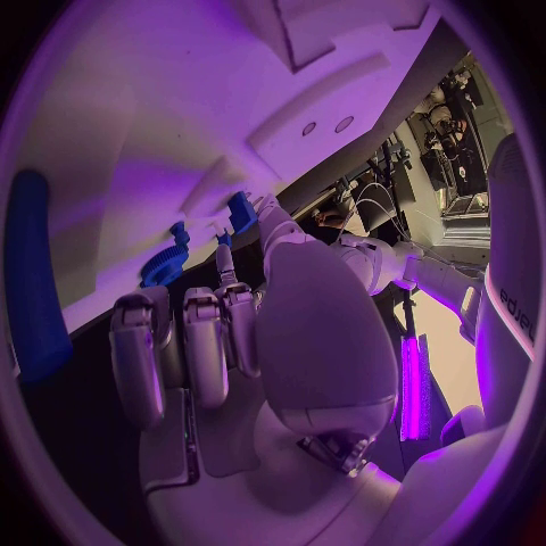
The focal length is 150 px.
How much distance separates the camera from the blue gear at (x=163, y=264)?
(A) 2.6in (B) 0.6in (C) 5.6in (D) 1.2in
C
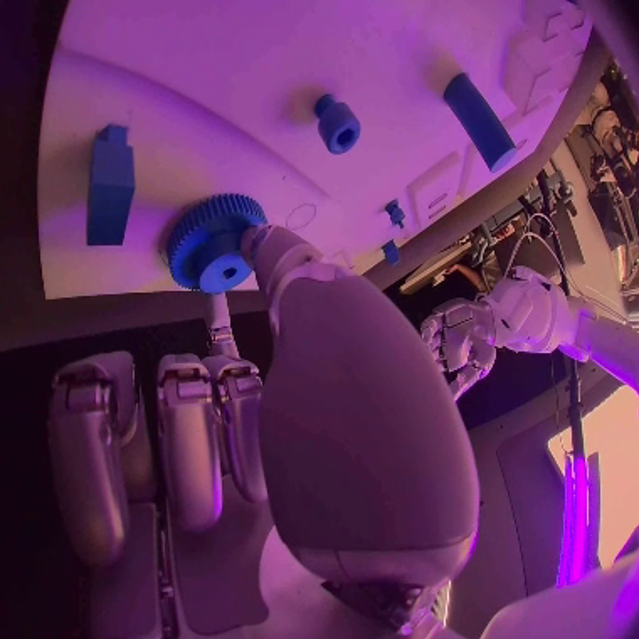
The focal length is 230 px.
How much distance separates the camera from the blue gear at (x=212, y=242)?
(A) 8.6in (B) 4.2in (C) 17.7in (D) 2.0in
B
